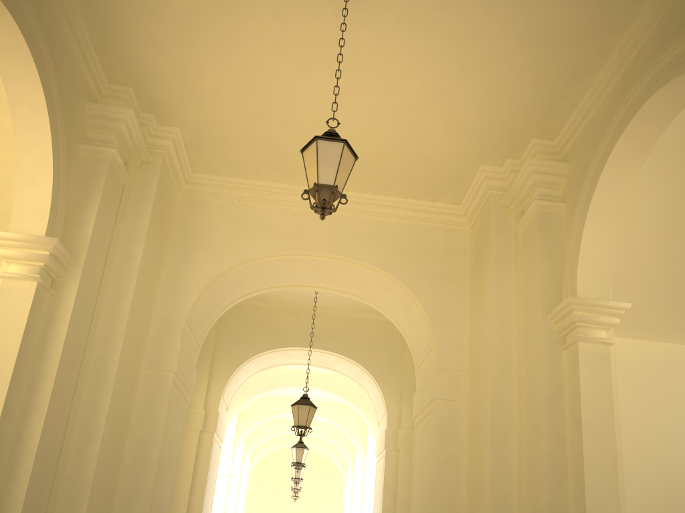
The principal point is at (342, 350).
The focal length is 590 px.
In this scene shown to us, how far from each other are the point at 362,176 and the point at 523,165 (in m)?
2.30

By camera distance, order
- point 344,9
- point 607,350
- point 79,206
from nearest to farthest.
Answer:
point 344,9 < point 607,350 < point 79,206

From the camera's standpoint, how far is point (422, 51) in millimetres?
6250

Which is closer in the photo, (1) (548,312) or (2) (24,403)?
(2) (24,403)

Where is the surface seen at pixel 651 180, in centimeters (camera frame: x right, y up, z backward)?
(429, 235, -814)

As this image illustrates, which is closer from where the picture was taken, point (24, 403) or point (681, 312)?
point (24, 403)

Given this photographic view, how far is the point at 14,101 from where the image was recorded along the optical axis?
575 centimetres

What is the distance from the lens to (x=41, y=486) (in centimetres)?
596

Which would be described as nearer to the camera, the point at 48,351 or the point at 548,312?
the point at 48,351

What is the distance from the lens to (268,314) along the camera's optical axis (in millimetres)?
13115

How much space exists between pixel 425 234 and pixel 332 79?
9.63ft

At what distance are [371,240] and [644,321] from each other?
7275 millimetres

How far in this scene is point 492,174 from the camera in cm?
800

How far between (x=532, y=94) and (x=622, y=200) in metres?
1.63

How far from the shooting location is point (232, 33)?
20.5 feet

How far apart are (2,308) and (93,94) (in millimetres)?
2904

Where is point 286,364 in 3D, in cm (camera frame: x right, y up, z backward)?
(-135, -35, -1413)

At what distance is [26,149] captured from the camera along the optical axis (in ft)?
19.6

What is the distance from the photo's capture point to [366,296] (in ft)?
32.0

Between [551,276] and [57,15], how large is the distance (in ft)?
19.6

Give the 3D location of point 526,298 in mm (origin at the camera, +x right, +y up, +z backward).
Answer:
(2269, 628, -7212)

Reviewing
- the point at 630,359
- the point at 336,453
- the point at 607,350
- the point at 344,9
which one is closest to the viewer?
the point at 344,9

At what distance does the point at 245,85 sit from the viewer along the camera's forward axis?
6937 millimetres
